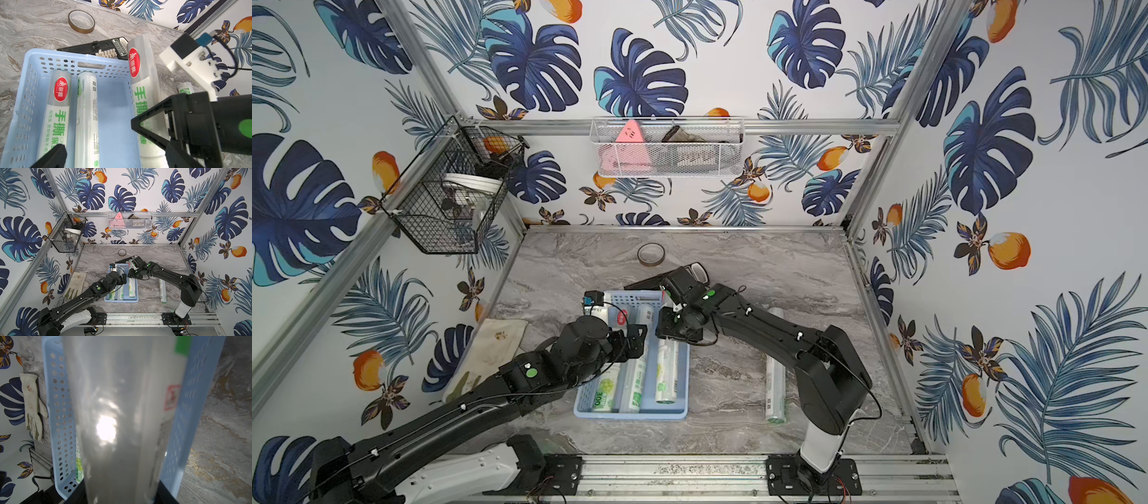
Prompt: How far forward until the jaws are level with the held roll at x=142, y=91?
(1) 97 millimeters
(2) 353 millimeters
(3) 185 millimeters
(4) 51 millimeters
Response: (1)

Prompt: which direction should the robot hand go, and how much, to face the held roll at x=142, y=91 straight on
(1) right: 41 millimeters; up: 5 millimeters
(2) left: 41 millimeters; up: 5 millimeters
Response: (1)

